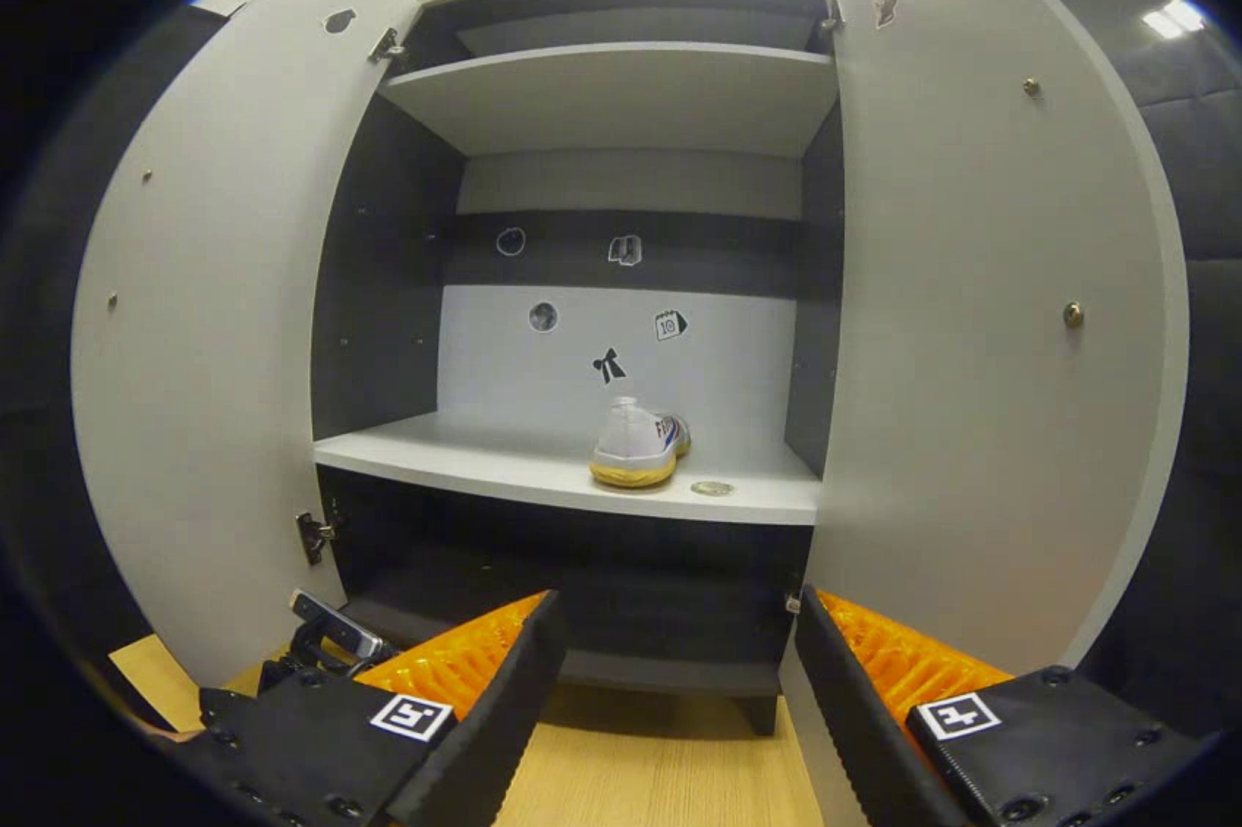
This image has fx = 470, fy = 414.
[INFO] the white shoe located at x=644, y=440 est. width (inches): 3
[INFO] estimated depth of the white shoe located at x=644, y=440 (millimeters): 373
